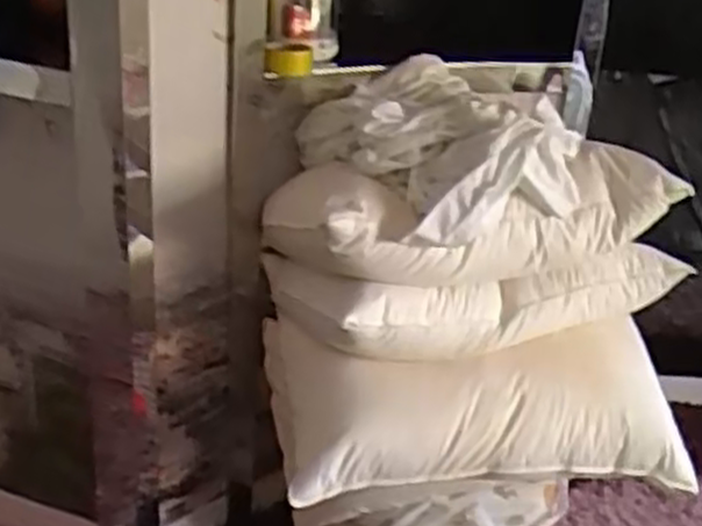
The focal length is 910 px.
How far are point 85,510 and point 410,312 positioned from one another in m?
0.862

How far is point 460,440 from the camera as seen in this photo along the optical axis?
1.614 m

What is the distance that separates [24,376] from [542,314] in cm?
102.6

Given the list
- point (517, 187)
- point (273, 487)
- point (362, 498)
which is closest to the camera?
point (517, 187)

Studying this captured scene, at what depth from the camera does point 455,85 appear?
186.8 centimetres

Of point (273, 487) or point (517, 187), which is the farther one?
point (273, 487)

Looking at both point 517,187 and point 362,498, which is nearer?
point 517,187

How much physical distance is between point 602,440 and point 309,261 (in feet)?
2.093

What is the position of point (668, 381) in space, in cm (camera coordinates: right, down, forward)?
(94.6, 35.4, 263.2)

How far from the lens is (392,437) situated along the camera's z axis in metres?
1.596

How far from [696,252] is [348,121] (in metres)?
1.189

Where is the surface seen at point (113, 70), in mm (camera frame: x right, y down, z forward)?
(-397, -324, 1559)

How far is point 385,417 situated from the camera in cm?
160.8

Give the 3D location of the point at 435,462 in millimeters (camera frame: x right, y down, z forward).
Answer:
(150, 355, 1606)

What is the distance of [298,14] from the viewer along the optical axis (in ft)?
5.828

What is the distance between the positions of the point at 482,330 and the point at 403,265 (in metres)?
0.253

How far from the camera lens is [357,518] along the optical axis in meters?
1.798

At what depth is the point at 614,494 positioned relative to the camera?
2.221 meters

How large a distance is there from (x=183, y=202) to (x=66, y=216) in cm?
20.1

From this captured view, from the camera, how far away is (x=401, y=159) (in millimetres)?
1594

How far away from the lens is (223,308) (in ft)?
6.095

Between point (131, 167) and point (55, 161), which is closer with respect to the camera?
point (55, 161)

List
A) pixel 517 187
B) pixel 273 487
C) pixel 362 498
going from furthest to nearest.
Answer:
pixel 273 487 → pixel 362 498 → pixel 517 187
